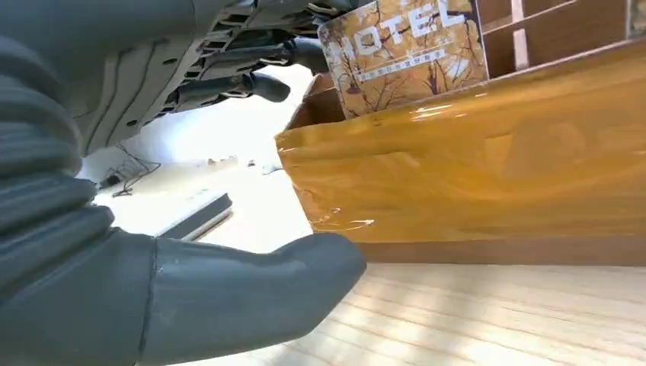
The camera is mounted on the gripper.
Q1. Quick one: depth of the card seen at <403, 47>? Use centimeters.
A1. Approximately 11.0 centimeters

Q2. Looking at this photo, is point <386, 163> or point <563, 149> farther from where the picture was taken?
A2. Point <386, 163>

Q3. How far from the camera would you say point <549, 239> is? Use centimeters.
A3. Approximately 11.5 centimeters

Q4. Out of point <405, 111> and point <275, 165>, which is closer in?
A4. Point <405, 111>

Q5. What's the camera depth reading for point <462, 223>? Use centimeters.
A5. Approximately 12.7 centimeters

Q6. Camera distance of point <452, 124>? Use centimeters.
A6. Approximately 10.9 centimeters

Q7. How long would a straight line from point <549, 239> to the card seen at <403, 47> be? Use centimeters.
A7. Approximately 8.5 centimeters

